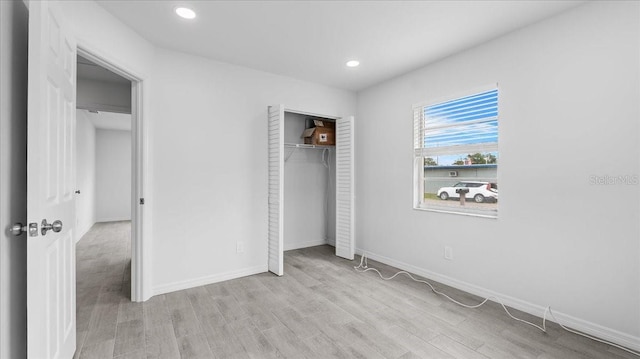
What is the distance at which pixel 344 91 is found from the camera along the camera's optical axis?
4.27 metres

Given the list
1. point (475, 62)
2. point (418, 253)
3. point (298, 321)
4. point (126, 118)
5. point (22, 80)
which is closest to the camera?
point (22, 80)

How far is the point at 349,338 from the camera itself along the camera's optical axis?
2.11 m

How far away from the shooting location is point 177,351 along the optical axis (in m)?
1.96

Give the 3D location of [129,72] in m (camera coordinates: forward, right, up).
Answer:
(2.50, -1.60, 0.90)

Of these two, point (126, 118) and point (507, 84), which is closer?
point (507, 84)

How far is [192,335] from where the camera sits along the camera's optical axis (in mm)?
2154

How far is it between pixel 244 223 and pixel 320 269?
1078 mm

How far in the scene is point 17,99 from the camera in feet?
4.54

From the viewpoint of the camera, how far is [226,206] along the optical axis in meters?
3.26

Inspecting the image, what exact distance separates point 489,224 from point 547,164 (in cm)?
71

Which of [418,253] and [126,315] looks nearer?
[126,315]

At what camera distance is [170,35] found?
2645 millimetres

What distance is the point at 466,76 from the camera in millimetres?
2943

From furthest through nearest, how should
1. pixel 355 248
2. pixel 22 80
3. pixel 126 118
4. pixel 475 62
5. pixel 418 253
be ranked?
pixel 126 118
pixel 355 248
pixel 418 253
pixel 475 62
pixel 22 80

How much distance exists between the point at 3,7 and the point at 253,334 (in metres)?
2.24

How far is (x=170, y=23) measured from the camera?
2.45 m

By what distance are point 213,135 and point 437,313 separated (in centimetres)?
273

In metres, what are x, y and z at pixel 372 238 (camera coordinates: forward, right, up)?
(4.08, 0.72, -0.81)

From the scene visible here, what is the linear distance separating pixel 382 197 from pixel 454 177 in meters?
0.98

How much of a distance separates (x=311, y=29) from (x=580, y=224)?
102 inches

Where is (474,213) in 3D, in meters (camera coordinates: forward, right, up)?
(2.95, 1.53, -0.34)
